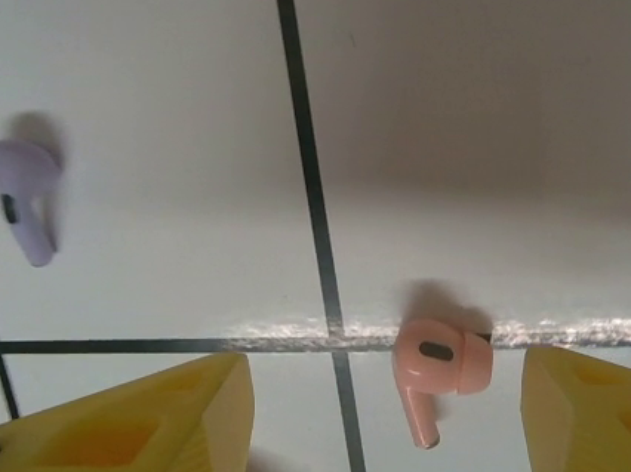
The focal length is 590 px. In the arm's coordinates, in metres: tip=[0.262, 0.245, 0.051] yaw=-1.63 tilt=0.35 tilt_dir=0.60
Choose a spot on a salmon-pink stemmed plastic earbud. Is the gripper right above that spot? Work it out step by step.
Salmon-pink stemmed plastic earbud: pixel (440, 358)
Going straight down, the gripper lands at: (422, 283)
Error right in the image: about 0.005 m
Error up in the image: about -0.014 m
Image right, in the arm's axes = (cos(yaw), sin(yaw)) = (cos(-1.63), sin(-1.63)) = (-0.059, -0.998)
Image up, in the arm's axes = (-sin(yaw), cos(yaw)) = (0.998, -0.059)
Move = error right * image right + error up * image up = 0.005 * (-0.059, -0.998) + (-0.014) * (0.998, -0.059) = (-0.014, -0.004) m
Goal = tip + move = (0.262, 0.245) + (-0.014, -0.004) = (0.248, 0.241) m
Length of the move = sqrt((-0.014)^2 + (-0.004)^2) = 0.015 m
Lined up (within 0.02 m)? 0.015 < 0.02, so yes
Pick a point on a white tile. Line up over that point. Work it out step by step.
White tile: pixel (556, 54)
Going straight down, the gripper lands at: (422, 283)
Error right in the image: about 0.027 m
Error up in the image: about 0.051 m
Image right, in the arm's axes = (cos(yaw), sin(yaw)) = (cos(-1.63), sin(-1.63)) = (-0.059, -0.998)
Image up, in the arm's axes = (-sin(yaw), cos(yaw)) = (0.998, -0.059)
Move = error right * image right + error up * image up = 0.027 * (-0.059, -0.998) + 0.051 * (0.998, -0.059) = (0.049, -0.030) m
Goal = tip + move = (0.262, 0.245) + (0.049, -0.030) = (0.311, 0.215) m
Length of the move = sqrt(0.049^2 + (-0.030)^2) = 0.057 m
Lined up before moving (within 0.02 m)? 0.057 >= 0.02, so no
